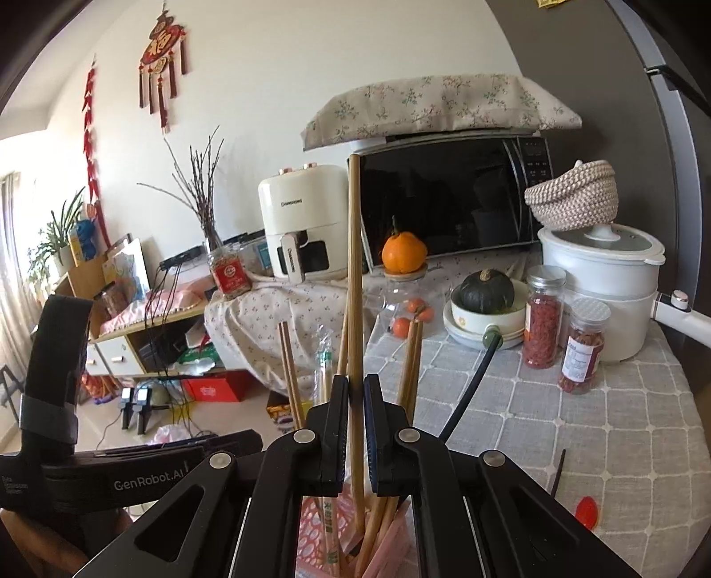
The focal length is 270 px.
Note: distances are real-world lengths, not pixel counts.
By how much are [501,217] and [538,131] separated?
23.7cm

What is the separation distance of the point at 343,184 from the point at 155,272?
98.4 centimetres

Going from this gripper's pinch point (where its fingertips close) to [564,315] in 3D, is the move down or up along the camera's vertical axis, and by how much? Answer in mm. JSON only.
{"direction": "up", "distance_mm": 34}

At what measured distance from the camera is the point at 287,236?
0.569 meters

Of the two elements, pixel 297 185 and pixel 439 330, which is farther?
pixel 297 185

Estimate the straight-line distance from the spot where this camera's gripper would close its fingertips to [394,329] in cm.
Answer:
39.9

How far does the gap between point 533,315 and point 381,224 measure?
13.52 inches

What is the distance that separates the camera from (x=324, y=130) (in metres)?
0.422

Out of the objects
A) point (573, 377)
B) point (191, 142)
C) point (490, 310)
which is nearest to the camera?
point (573, 377)

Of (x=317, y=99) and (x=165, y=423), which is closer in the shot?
(x=317, y=99)

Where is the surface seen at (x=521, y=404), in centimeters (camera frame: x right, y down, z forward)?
(21.5, 12.0, 29.9)

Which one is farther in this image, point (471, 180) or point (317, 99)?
point (317, 99)

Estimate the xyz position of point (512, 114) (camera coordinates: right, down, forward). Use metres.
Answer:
(0.307, -0.395, 0.370)

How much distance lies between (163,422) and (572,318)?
4.328 feet

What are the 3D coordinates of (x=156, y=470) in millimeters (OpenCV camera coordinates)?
(-85, 66, 77)

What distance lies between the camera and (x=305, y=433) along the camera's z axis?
0.079m

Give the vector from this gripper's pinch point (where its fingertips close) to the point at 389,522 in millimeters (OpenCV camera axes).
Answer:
(19, 95, 6)

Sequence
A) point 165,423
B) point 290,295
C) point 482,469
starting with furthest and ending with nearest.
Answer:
point 165,423 > point 290,295 > point 482,469

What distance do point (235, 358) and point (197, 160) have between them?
70.4 centimetres

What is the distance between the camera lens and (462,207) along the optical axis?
50.7 centimetres

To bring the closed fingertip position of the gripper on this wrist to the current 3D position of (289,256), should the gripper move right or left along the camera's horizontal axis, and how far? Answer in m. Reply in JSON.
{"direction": "left", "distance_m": 0.151}

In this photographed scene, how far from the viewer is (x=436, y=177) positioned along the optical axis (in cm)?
48.3

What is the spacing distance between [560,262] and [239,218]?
96.1 cm

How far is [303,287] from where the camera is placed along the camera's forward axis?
654 mm

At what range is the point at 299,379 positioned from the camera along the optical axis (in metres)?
0.692

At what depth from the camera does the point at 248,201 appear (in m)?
0.858

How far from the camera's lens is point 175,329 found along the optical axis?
2.860 ft
